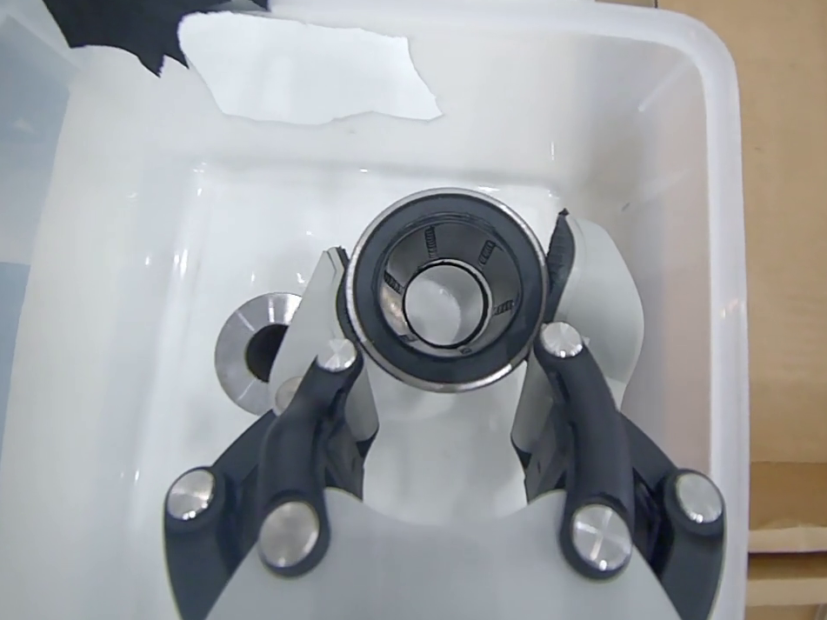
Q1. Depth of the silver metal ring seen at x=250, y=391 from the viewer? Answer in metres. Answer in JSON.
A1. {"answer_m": 0.127}

